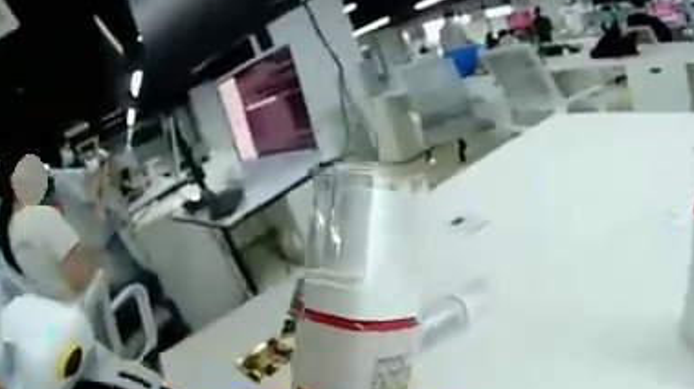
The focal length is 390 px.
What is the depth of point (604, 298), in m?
0.319
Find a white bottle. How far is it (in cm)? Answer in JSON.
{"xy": [358, 334], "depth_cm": 8.8}
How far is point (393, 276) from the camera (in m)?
0.088
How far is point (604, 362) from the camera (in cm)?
25.5
